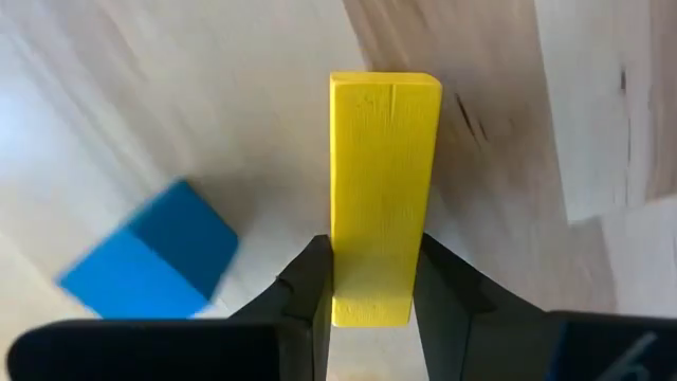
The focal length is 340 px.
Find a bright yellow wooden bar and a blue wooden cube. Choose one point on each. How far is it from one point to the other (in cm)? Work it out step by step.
Bright yellow wooden bar: pixel (383, 191), depth ≈ 8.3 cm
Blue wooden cube: pixel (153, 254), depth ≈ 8.3 cm
Difference across the image ≈ 5.8 cm
Depth difference = 8.3 − 8.3 = 0.0 cm
Distance = √(difference across the image² + depth difference²) = √(5.8² + 0.0²) = 5.8 cm
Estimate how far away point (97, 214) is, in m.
0.111
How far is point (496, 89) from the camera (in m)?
0.091
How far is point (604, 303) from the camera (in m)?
0.119
